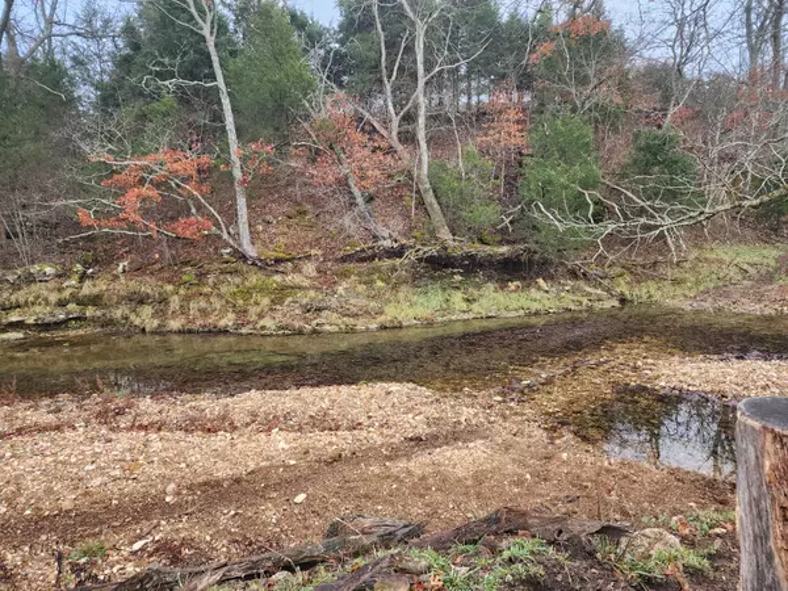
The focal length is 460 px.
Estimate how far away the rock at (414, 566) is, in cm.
302.5
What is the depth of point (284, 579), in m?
3.48
